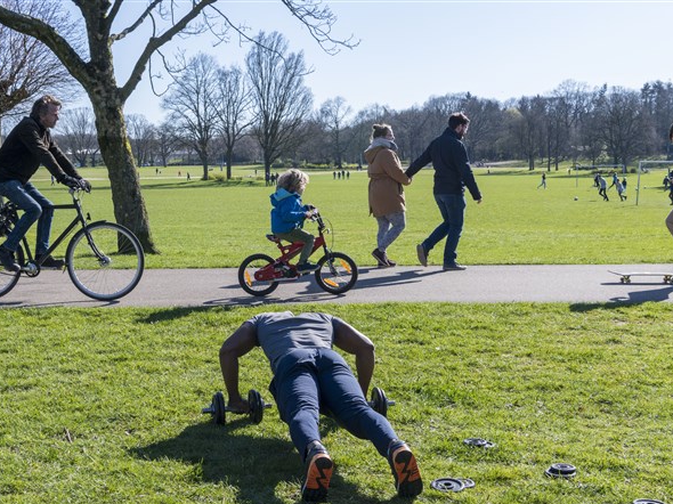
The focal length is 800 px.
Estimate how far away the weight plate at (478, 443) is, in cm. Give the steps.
Edges: (462, 441), (495, 444)
Actual size: about 17.7 cm
Apparent size = sqrt((495 - 462)^2 + (444 - 441)^2) = 33 px
Distance = focal length * actual size / apparent size = 800 * 17.7 / 33 = 429.1 cm
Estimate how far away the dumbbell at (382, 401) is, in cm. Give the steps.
Edges: (371, 389), (394, 405)
Actual size: about 15.8 cm
Apparent size = sqrt((394 - 371)^2 + (405 - 389)^2) = 28 px
Distance = focal length * actual size / apparent size = 800 * 15.8 / 28 = 451.4 cm
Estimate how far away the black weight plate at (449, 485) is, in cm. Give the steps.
Edges: (430, 484), (464, 485)
Actual size: about 15.5 cm
Apparent size = sqrt((464 - 430)^2 + (485 - 484)^2) = 34 px
Distance = focal length * actual size / apparent size = 800 * 15.5 / 34 = 364.7 cm
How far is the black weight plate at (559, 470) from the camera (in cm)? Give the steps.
Edges: (545, 470), (576, 470)
Actual size: about 15.1 cm
Apparent size = 576 - 545 = 31 px
Distance = focal length * actual size / apparent size = 800 * 15.1 / 31 = 389.7 cm
